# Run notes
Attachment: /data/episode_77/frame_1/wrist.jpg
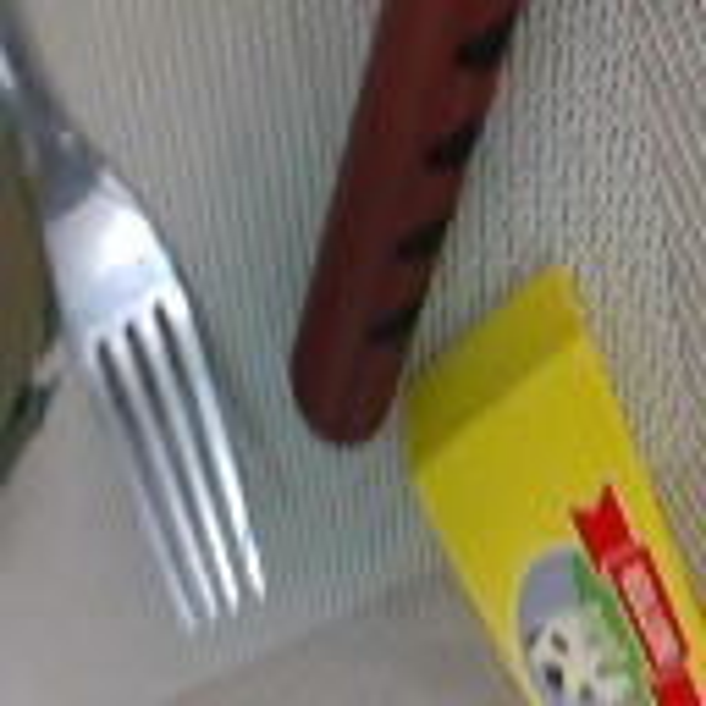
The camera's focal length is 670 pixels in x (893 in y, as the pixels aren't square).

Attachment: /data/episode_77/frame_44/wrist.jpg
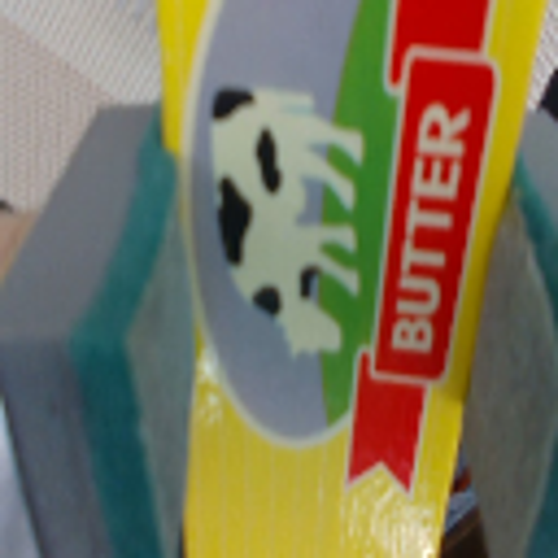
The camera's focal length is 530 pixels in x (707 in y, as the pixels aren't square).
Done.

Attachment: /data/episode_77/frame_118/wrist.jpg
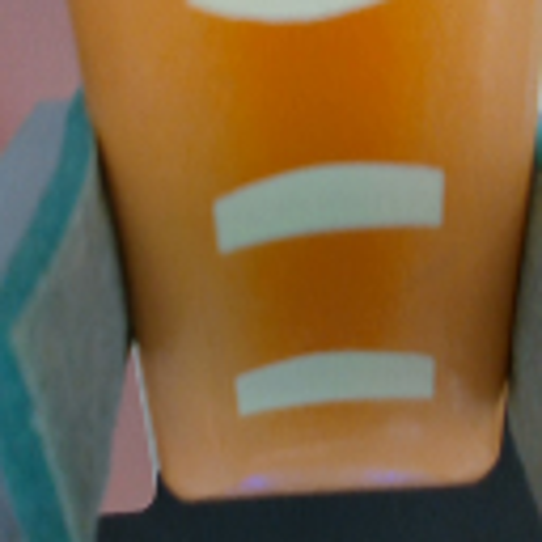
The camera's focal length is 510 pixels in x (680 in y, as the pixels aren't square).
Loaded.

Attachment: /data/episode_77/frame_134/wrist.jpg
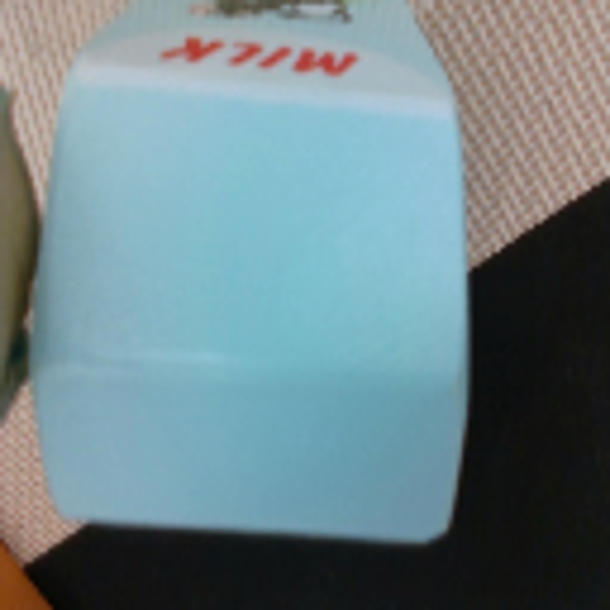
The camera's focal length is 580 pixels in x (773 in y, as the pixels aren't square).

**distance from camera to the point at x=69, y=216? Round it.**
around 7 cm

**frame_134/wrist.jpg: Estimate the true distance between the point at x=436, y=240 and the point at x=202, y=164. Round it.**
around 3 cm

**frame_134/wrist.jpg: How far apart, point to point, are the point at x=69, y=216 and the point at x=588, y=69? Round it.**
around 10 cm

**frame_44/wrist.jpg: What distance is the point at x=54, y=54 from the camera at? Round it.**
around 18 cm

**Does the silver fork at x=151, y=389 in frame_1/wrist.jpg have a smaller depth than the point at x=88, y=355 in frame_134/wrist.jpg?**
nope

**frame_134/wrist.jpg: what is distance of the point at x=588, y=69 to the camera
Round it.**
around 11 cm

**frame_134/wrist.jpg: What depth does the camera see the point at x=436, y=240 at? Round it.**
around 7 cm

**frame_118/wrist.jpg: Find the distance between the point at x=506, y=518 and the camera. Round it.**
around 28 cm

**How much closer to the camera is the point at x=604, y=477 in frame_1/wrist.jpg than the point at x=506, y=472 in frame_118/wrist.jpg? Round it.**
15 cm

